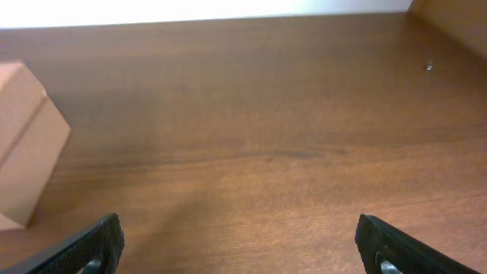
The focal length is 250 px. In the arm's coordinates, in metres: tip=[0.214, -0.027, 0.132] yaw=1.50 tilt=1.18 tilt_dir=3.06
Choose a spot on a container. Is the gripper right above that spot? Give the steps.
Container: pixel (27, 144)
Going straight down, the gripper lands: below the picture
Error right in the picture ≈ -0.215 m
Error up in the picture ≈ 0.121 m
Picture right, in the arm's axes = (cos(yaw), sin(yaw)) = (cos(1.50), sin(1.50)) = (0.071, 0.997)
Picture up, in the arm's axes = (-sin(yaw), cos(yaw)) = (-0.997, 0.071)
Move = error right × picture right + error up × picture up = -0.215 × (0.071, 0.997) + 0.121 × (-0.997, 0.071) = (-0.136, -0.206) m
New position = tip + move = (0.214, -0.027) + (-0.136, -0.206) = (0.078, -0.233) m
Distance to move = √((-0.136)² + (-0.206)²) = 0.247 m
Lined up (within 0.02 m)? 0.247 ≥ 0.02, so no
